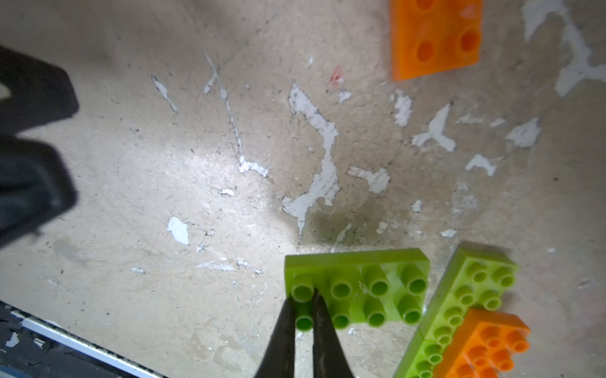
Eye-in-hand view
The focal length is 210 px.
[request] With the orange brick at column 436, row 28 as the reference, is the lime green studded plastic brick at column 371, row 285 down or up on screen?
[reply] Down.
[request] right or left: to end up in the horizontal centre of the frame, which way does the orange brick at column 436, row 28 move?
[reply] Left.
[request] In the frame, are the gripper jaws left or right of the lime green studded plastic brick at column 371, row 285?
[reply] Left.
